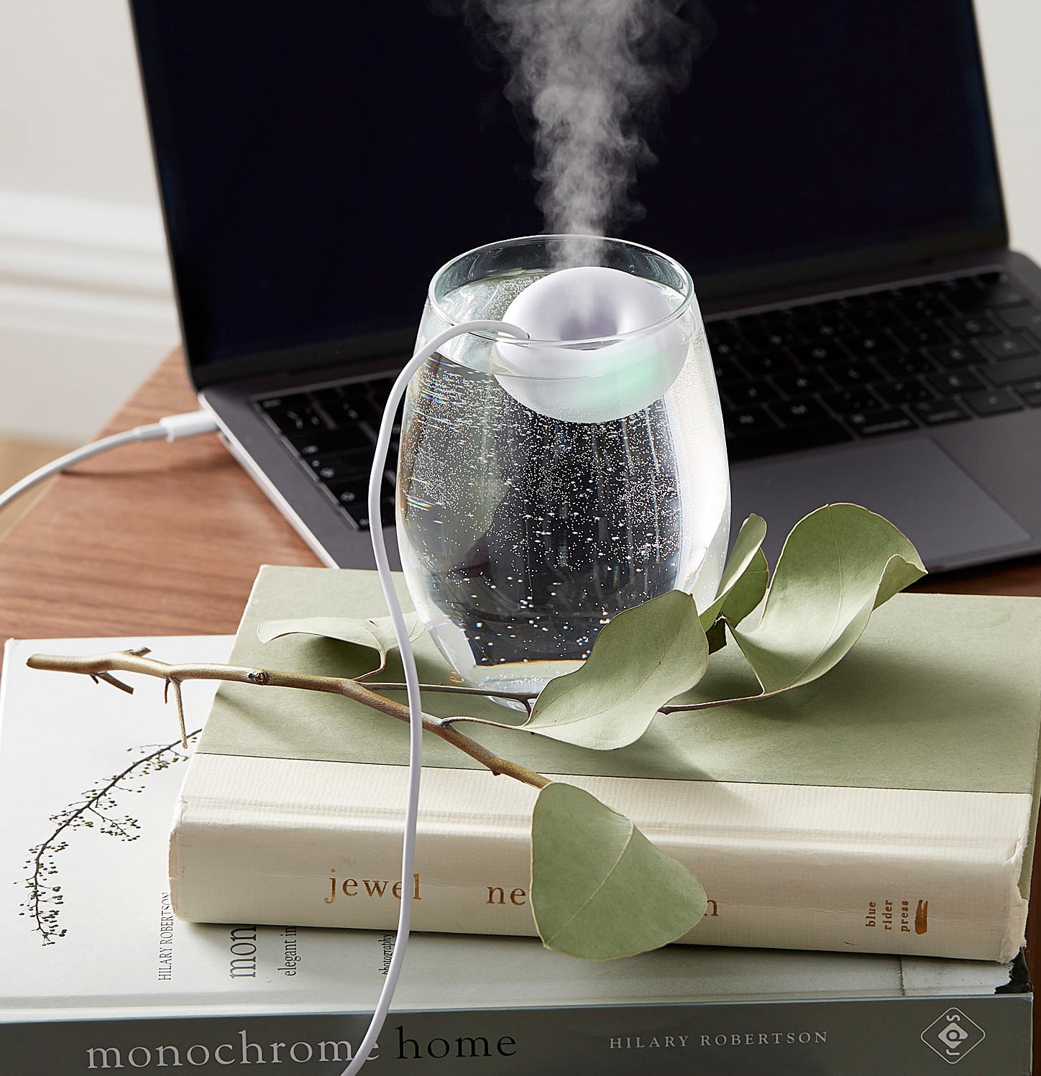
What depth does the camera see the laptop key located at (787, 440) at (inches)? No need to be exact. Just the number. 32
What's the distance from my viewpoint to the clear glass tumbler (inches)? No need to be exact. Just the number. 21
Which is nearer to us in this shot, the eucalyptus branch located at (280, 680) or the laptop keyboard located at (339, 440)? eucalyptus branch
Estimate the distance that separates the book spine located at (707, 831) and the eucalyptus branch located at (280, 680). Measure in inches. No need to be exact. Just the number. 5
Give the depth of the book spine located at (707, 831) relative to the camera. Measure in inches. No need to be exact. Just the number. 21
Between pixel (725, 213) and pixel (805, 799), what's closest to the camera? pixel (805, 799)
